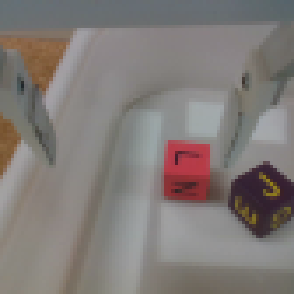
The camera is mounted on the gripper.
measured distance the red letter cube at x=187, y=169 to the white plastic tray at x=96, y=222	8.4cm.
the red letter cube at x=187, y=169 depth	28.1cm.
